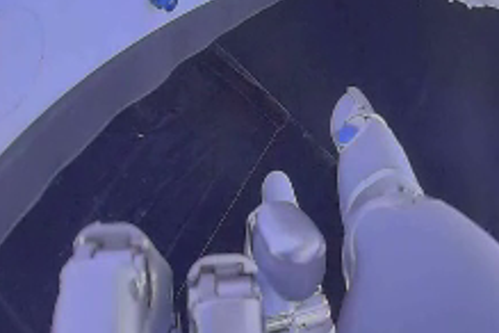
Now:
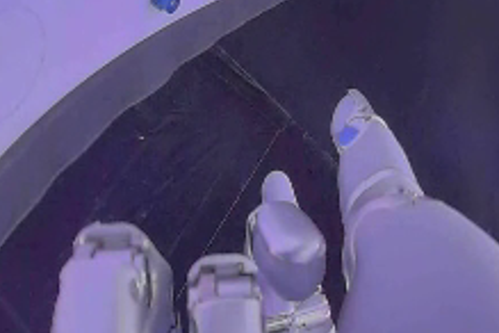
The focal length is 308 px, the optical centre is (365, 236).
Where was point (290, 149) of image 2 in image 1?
[290, 148]
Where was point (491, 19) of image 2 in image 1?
[490, 17]
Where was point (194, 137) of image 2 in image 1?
[193, 136]
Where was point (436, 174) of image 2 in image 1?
[436, 173]
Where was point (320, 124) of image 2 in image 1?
[319, 122]
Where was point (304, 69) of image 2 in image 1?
[303, 68]
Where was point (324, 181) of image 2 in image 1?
[324, 180]
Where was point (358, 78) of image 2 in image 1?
[357, 76]
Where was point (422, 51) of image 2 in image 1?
[421, 49]
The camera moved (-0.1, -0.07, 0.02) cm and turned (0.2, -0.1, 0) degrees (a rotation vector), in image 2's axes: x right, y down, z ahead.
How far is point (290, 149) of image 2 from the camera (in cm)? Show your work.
In image 1: (290, 148)
Lens distortion: too large to triangulate
Estimated depth ≈ 100.6 cm
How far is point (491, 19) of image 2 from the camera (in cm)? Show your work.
In image 1: (490, 17)
Lens distortion: too large to triangulate
Estimated depth ≈ 91.8 cm
